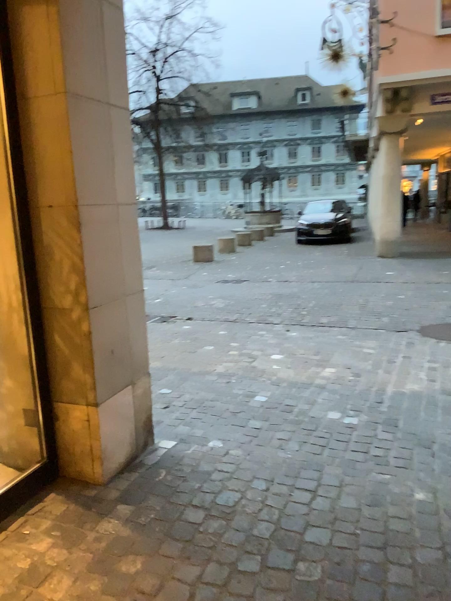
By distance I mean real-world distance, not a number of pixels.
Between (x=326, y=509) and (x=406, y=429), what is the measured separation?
3.33 feet

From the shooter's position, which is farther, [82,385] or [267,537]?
[82,385]

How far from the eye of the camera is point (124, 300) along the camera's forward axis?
2453 mm

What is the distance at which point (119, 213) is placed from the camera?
235 cm

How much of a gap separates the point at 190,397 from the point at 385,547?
1.87 metres

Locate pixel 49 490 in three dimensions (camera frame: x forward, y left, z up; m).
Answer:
(2.29, 0.80, -0.90)

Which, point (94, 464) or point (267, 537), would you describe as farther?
point (94, 464)

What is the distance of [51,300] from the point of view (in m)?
2.23

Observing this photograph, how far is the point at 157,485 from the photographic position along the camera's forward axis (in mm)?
2299

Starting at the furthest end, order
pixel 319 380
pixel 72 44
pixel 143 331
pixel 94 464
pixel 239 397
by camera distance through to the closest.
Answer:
pixel 319 380 → pixel 239 397 → pixel 143 331 → pixel 94 464 → pixel 72 44

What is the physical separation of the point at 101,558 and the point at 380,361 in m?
2.93

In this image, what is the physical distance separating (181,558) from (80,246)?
1305mm

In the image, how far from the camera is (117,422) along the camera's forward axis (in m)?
2.43

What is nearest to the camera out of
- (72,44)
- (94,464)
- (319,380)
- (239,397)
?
(72,44)

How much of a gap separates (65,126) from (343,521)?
6.42ft

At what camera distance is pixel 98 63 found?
218 centimetres

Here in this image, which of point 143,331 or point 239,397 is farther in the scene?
point 239,397

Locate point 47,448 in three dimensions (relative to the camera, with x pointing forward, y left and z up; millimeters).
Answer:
(2406, 857, -746)

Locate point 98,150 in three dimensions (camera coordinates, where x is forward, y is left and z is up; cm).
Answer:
(222, 56, 64)

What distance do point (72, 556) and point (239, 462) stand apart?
3.06ft

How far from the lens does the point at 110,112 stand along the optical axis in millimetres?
2248

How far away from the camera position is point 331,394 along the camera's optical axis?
3449mm

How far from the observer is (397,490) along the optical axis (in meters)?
2.24
